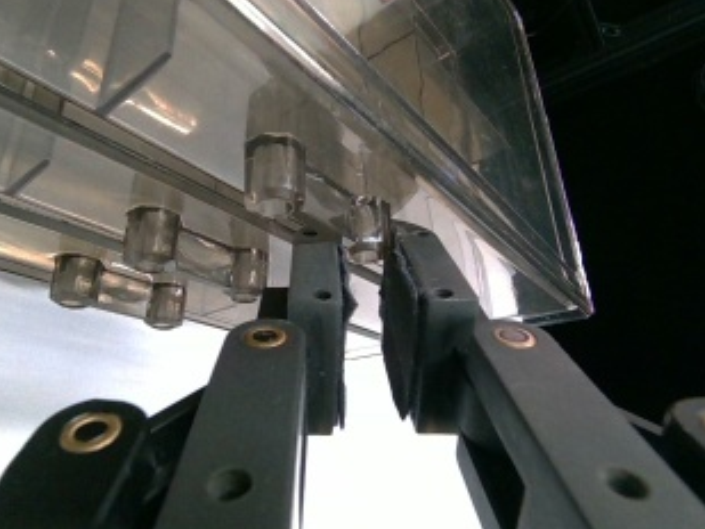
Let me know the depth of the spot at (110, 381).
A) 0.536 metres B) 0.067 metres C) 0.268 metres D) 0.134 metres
D
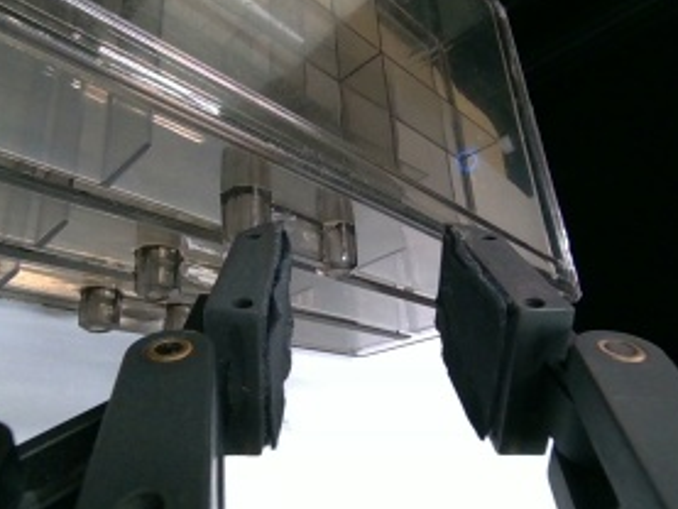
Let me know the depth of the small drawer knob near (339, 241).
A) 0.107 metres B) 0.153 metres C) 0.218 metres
A
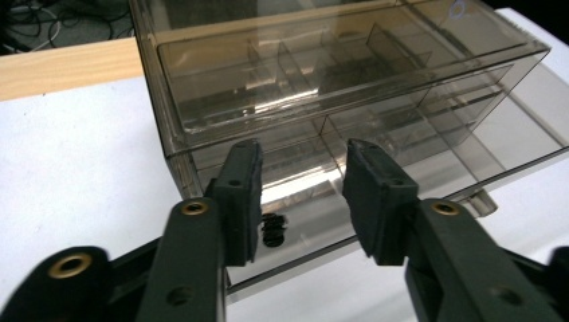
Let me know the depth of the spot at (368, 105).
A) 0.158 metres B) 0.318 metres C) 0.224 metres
A
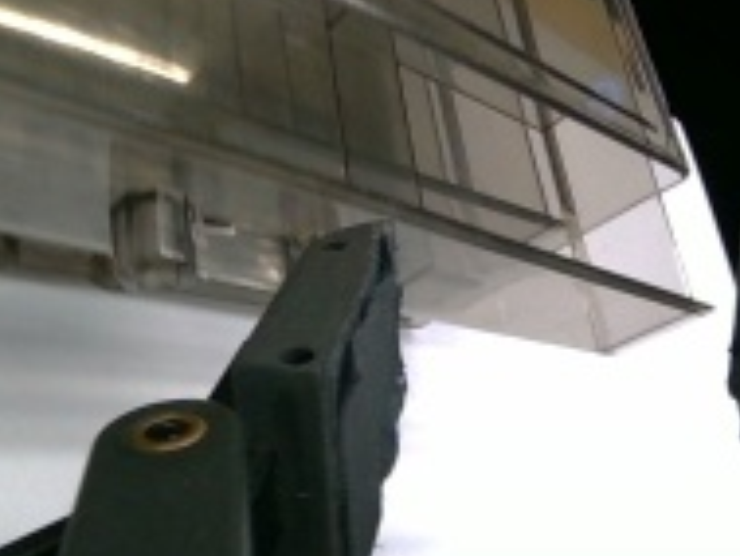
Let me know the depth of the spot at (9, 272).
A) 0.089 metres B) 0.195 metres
B
